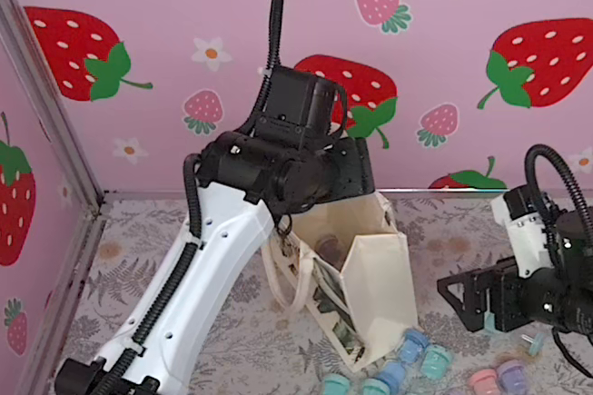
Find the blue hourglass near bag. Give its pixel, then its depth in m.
(415, 342), 1.010 m
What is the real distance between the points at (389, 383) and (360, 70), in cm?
50.3
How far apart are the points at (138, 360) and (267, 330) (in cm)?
55.7
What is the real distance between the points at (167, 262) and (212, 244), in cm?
3.9
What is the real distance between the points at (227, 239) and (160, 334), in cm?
9.3
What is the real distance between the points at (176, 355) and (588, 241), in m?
0.360
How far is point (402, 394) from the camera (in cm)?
96.1
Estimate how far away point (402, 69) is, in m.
1.069
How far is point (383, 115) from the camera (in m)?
1.143
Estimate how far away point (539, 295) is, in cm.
66.9
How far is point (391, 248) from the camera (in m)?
0.856
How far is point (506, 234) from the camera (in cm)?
69.4
